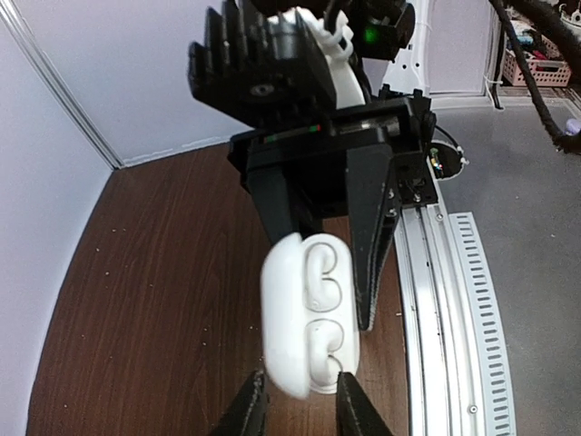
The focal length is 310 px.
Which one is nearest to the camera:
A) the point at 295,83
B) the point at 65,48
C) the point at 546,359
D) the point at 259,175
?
the point at 295,83

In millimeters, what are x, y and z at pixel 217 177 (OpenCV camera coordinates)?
(-166, -102, 605)

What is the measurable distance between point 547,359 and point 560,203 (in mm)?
263

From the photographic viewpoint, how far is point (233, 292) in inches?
17.45

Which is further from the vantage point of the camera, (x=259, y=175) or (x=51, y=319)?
(x=51, y=319)

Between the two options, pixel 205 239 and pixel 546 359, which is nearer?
pixel 546 359

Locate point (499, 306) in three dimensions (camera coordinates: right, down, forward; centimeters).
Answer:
(26.2, 10.3, 33.0)

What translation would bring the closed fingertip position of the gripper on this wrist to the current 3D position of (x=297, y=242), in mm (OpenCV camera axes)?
(-2, -46, 35)

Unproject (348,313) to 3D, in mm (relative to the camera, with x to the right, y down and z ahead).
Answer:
(19, 34, 115)

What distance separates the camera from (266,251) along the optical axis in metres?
0.472

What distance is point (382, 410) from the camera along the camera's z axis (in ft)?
0.996

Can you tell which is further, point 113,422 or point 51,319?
point 51,319

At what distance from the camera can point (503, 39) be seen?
44.0cm

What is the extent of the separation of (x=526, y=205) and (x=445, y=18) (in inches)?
15.17

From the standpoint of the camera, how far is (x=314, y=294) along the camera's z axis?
11.6cm

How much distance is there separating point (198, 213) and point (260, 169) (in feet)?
1.467

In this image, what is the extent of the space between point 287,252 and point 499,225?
1.343 ft

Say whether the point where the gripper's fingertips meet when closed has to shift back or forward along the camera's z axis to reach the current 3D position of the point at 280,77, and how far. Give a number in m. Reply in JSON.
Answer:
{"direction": "back", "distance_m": 0.018}

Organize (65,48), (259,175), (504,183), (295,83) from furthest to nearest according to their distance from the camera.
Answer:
(65,48), (504,183), (259,175), (295,83)

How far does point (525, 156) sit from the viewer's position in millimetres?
448

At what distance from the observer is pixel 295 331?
0.356ft

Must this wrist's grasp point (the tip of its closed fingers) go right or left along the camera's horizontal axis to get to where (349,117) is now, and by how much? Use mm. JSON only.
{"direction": "right", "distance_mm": 23}

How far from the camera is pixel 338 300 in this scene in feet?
0.385

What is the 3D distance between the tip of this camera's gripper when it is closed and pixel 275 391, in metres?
0.297

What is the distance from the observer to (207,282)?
46.4 centimetres

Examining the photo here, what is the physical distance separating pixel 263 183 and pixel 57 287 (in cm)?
69.8

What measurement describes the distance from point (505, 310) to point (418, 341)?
4.93 inches
